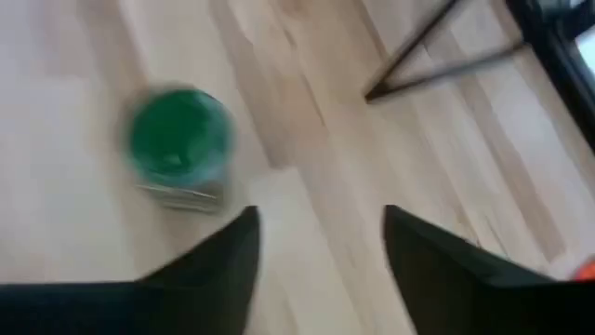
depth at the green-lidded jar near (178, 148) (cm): 12.3
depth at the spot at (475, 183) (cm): 28.1
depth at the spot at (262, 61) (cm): 26.5
